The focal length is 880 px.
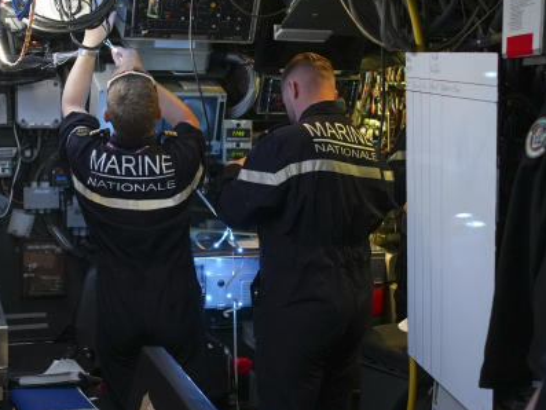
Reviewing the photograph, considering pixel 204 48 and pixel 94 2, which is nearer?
pixel 94 2

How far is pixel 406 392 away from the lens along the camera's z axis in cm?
342

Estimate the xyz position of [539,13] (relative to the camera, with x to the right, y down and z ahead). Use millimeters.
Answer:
(679, -484, 2287)

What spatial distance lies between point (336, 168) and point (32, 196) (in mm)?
2365

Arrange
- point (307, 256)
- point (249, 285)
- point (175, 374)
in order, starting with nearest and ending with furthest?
point (175, 374) < point (307, 256) < point (249, 285)

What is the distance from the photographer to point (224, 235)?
5486 millimetres

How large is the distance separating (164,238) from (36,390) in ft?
2.93

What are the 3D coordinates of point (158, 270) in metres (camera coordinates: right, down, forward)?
(-0.53, 0.31, 4.16)

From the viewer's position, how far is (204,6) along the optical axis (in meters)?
5.09

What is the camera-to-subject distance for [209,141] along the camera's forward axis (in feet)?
18.5

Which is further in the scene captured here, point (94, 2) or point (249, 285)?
point (249, 285)

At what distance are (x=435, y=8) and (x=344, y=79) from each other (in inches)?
87.4

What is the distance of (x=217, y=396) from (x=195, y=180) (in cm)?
134

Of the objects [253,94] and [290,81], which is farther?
[253,94]

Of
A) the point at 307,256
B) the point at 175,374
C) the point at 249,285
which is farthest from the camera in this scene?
the point at 249,285

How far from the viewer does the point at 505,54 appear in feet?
8.02

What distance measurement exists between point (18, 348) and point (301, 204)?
258 cm

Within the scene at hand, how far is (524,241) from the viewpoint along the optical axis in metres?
2.38

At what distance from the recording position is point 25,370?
5.31 m

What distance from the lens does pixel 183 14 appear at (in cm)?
508

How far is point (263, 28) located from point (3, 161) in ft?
5.77

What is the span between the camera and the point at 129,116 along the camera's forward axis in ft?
13.0

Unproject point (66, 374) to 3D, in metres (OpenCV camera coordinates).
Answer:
(-0.96, 0.79, 4.10)
